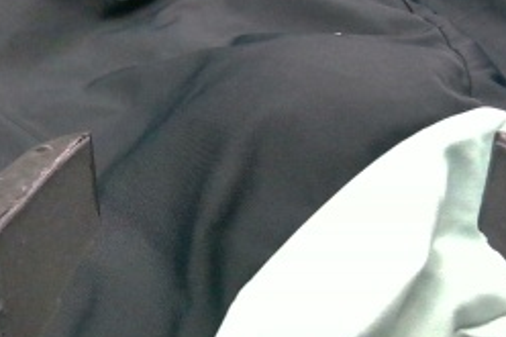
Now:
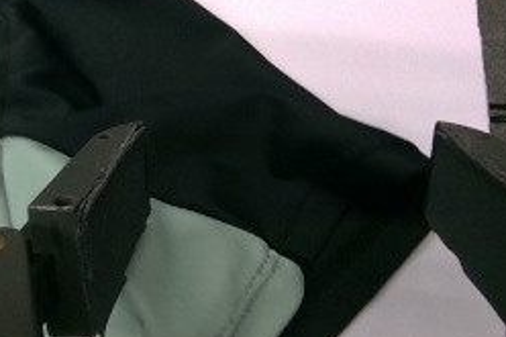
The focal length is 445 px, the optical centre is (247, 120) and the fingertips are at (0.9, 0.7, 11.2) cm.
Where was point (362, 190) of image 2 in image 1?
out of view
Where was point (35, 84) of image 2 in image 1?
[498, 83]
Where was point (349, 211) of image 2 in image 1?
out of view
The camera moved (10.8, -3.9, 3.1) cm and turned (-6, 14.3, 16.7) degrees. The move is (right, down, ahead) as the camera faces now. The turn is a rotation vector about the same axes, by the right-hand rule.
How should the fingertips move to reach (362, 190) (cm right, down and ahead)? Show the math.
Match in image 1: out of view, so can't triangulate
Depth by eye ~ 12.9 cm
Right of the camera = (x - centre x) * depth / focal length = (362 - 247) * 12.9 / 445 = 3.3 cm
Down from the camera = (y - centre y) * depth / focal length = (190 - 120) * 12.9 / 445 = 2.0 cm
From the fingertips = (right, down, depth) - fingertips = (3.3, 2.0, 12.9) - (0.9, 0.7, 11.2) = (2.4, 1.3, 1.7) cm
Between the fingers? no
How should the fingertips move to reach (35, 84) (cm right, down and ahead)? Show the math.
Match in image 1: (498, 83)
Lens distortion: small
With the camera's turn undone = (498, 83) rotated by (6, -14.3, -16.7) degrees = (347, -9)
Shift in x = 347 - 35 = 312 px
Pixels from centre = 347 - 247 = 100 px
Depth = (focal length * move right - pixels from centre * move ahead) / shift = (445 * 10.8 - 100 * 3.1) / 312 = (4806 - 310) / 312 = 4496 / 312 = 14.4 cm
Right of the camera = (x - centre x) * depth / focal length = (35 - 247) * 14.4 / 445 = -6.9 cm
Down from the camera = (y - centre y) * depth / focal length = (84 - 120) * 14.4 / 445 = -1.2 cm
From the fingertips = (right, down, depth) - fingertips = (-6.9, -1.2, 14.4) - (0.9, 0.7, 11.2) = (-7.8, -1.9, 3.2) cm
Between the fingers? no
